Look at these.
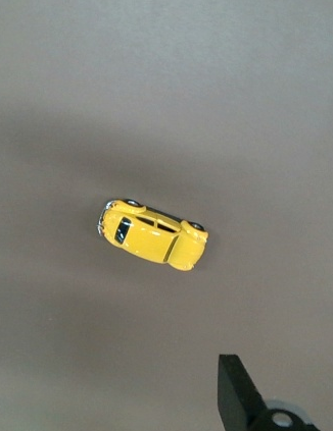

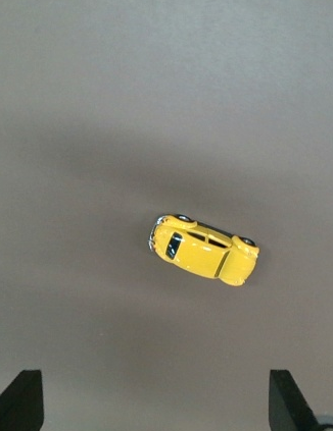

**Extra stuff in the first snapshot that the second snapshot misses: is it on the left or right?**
right

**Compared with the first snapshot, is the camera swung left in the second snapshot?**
yes

